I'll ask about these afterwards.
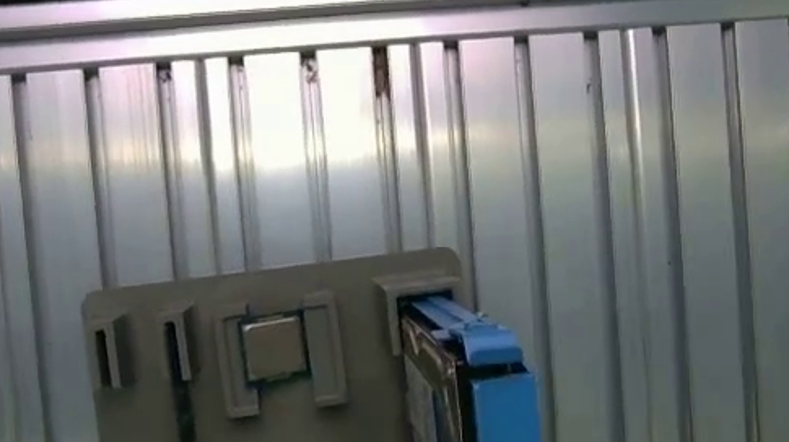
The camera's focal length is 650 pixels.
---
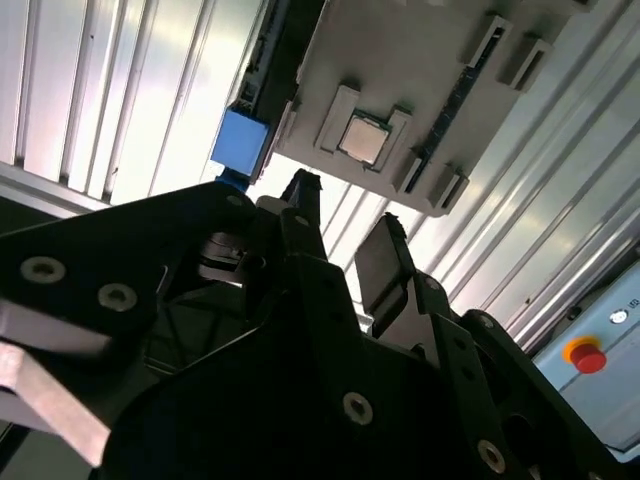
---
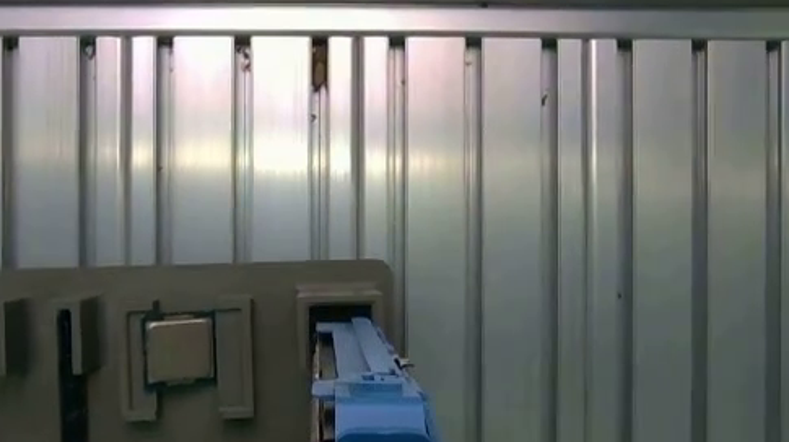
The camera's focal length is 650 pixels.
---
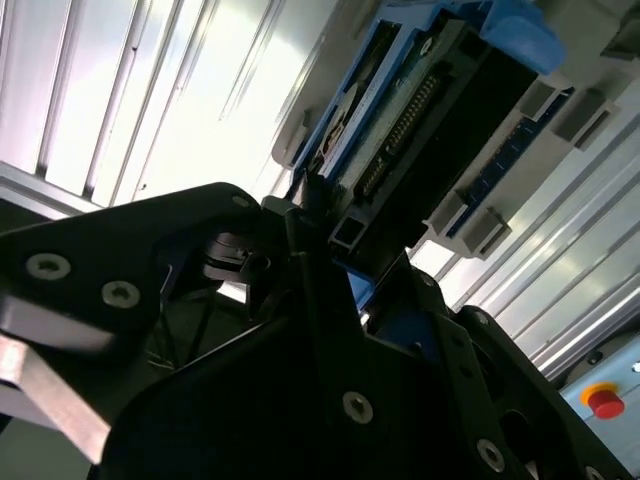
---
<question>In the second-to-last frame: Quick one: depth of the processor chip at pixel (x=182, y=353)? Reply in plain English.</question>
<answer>The camera sees the processor chip at pixel (x=182, y=353) at a depth of 316 millimeters.</answer>
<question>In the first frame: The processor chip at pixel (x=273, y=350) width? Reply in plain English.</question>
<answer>The span of the processor chip at pixel (x=273, y=350) from edge to edge is 33 millimeters.</answer>
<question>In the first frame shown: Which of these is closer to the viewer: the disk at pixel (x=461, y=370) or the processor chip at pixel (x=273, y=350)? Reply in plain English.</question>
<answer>Of the disk at pixel (x=461, y=370) and the processor chip at pixel (x=273, y=350), the camera is closer to the disk.</answer>
